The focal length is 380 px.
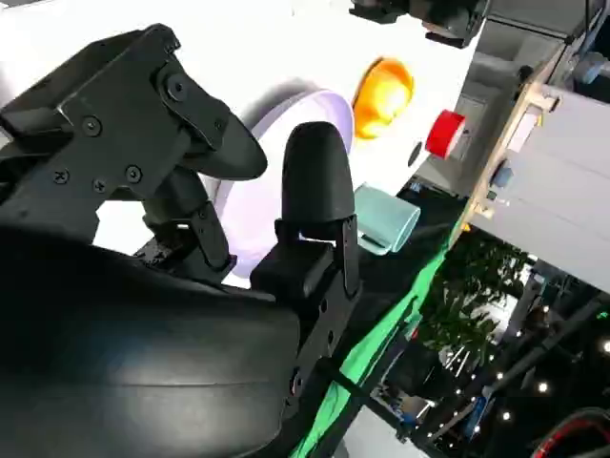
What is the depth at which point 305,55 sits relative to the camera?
1.017ft

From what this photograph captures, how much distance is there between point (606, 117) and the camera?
1792mm

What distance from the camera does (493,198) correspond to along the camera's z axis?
2.391 m

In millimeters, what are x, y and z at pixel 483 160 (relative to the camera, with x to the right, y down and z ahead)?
(1022, -412, 2128)

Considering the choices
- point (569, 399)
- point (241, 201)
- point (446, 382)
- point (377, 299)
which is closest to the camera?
point (241, 201)

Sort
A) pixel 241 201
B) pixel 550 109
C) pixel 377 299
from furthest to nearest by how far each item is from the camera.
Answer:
pixel 550 109 > pixel 377 299 > pixel 241 201

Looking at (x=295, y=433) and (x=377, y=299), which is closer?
(x=295, y=433)

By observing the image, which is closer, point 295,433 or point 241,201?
point 241,201

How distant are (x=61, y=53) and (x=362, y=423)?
5.118 feet

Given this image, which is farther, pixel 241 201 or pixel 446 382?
pixel 446 382

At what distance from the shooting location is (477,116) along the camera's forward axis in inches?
79.74

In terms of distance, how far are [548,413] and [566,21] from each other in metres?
4.693

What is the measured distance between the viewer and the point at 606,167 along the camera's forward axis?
193.0 centimetres

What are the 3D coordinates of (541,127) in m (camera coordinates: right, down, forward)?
(1.260, -0.561, 1.968)

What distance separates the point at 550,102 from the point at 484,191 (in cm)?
59.0

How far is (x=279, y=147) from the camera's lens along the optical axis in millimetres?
339

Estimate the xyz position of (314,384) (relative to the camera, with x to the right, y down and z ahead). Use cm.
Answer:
(2.1, 35.0, 86.2)

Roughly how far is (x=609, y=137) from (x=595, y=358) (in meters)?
3.751

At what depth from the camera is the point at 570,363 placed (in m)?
4.529

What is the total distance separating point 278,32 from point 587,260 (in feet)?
9.103

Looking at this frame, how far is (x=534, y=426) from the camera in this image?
4752 millimetres

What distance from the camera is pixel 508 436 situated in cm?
488.3

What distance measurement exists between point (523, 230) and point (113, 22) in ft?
8.946
